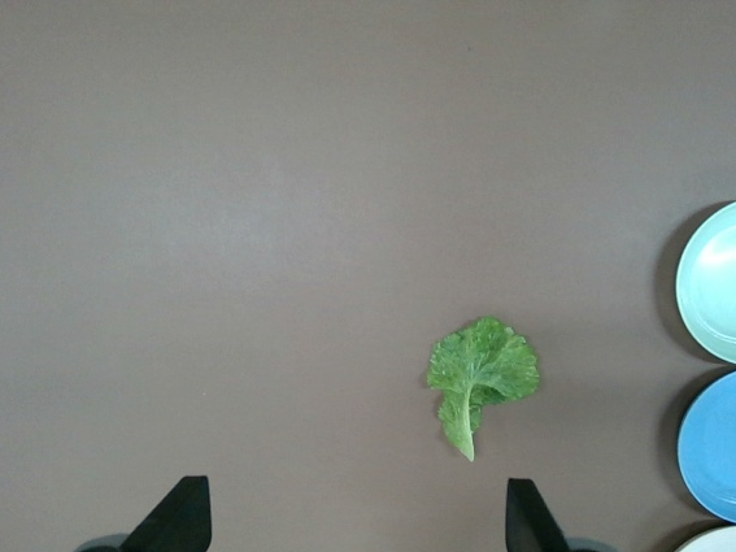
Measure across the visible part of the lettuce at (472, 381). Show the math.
Real size ~ 14.4 cm
Edge pixels: (439, 419), (515, 333)
Size in the image = sqrt((515 - 439)**2 + (419 - 333)**2) = 115 px
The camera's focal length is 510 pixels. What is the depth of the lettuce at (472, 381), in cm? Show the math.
Depth = focal length * real size / size in the image = 510 * 14.4 / 115 = 63.9 cm
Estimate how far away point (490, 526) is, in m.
0.649
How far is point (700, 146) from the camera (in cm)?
59.3
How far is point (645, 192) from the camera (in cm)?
60.1
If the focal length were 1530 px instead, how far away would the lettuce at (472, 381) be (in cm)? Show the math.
Depth = focal length * real size / size in the image = 1530 * 14.4 / 115 = 191.6 cm
